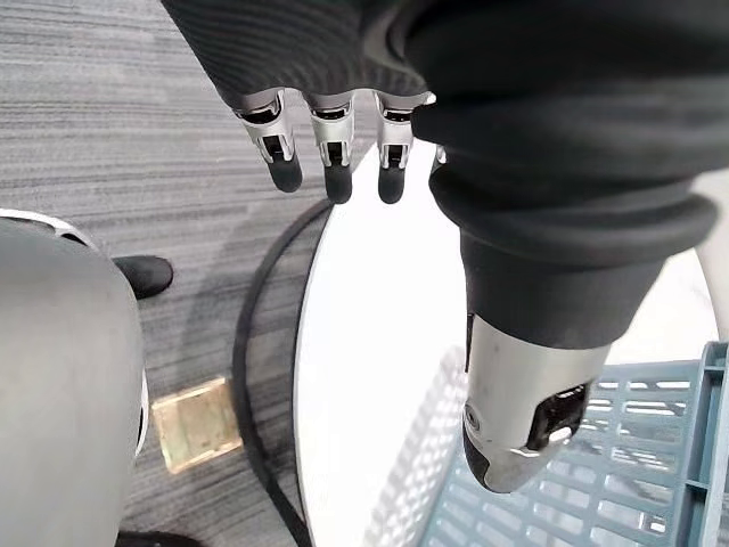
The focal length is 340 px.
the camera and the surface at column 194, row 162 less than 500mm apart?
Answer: no
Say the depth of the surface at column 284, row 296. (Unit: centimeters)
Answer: 63.1cm
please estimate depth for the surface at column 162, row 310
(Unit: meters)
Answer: 0.545m
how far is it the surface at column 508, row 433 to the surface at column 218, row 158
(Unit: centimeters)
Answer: 66.5cm
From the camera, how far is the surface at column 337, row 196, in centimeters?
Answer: 20.3cm
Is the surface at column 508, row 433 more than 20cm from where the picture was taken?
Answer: no
